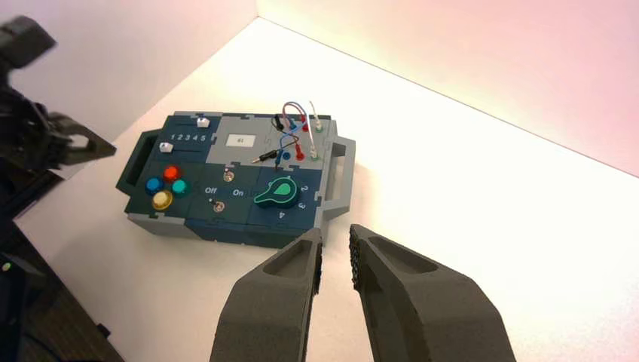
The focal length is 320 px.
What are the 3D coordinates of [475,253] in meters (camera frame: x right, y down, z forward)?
(0.245, 0.117, 0.496)

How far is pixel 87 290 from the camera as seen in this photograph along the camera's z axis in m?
0.543

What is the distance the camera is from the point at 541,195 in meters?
0.529

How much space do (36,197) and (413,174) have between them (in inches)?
29.85

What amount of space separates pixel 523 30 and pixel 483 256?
0.345 metres

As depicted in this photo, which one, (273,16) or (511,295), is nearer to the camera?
(511,295)

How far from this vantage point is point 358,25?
2.188 feet

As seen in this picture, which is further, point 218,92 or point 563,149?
point 218,92

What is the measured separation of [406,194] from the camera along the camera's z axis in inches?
22.04

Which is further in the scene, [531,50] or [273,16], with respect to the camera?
[273,16]

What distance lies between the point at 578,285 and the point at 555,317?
6.2 cm

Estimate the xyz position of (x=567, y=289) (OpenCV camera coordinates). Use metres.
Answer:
(0.357, 0.160, 0.456)

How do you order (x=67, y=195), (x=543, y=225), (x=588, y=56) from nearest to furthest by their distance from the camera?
(x=588, y=56) < (x=543, y=225) < (x=67, y=195)

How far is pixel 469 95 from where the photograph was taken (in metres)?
0.617

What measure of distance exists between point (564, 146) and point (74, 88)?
35.59 inches

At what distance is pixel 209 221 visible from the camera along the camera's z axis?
0.482 m

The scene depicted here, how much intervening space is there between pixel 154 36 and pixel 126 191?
1.148 ft

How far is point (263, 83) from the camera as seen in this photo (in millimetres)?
740

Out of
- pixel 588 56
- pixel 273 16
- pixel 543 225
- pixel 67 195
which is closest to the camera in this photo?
pixel 588 56

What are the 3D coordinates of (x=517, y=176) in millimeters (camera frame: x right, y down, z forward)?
(344, -3, 550)

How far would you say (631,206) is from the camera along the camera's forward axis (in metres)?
0.503

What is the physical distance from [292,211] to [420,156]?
0.893ft

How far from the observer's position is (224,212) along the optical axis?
48.5 centimetres
